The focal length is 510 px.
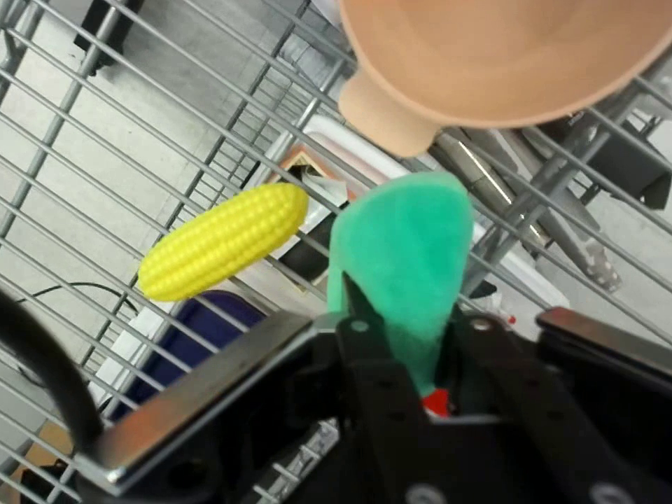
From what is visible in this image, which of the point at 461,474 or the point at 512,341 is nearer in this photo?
the point at 461,474

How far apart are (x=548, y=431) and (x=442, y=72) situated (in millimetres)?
162

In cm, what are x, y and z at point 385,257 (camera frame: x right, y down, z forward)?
(1.5, 0.2, 15.6)

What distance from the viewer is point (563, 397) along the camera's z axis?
0.324 ft

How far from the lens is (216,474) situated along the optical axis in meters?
0.084

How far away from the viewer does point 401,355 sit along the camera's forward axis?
11.9 cm

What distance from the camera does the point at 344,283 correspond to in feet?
0.523

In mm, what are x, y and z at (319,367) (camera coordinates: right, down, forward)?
(-4, 26, 115)

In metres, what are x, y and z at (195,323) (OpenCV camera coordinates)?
(-0.085, 0.043, 0.304)

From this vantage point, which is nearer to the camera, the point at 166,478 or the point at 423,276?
the point at 166,478

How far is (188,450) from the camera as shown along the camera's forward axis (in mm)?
86

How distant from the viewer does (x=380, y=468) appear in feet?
0.259

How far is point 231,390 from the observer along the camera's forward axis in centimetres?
10.1

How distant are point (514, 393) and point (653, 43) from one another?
0.156 metres

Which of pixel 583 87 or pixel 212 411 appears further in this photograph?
pixel 583 87

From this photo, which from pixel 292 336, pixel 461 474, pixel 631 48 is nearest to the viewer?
pixel 461 474

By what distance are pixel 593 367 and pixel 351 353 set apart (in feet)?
0.177

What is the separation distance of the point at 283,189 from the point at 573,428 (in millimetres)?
171

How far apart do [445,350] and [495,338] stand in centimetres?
1.5

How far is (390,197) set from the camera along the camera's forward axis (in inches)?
6.38

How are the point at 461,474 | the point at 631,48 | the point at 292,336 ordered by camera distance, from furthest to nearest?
the point at 631,48 → the point at 292,336 → the point at 461,474

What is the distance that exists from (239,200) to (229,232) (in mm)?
17

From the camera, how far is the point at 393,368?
0.346ft
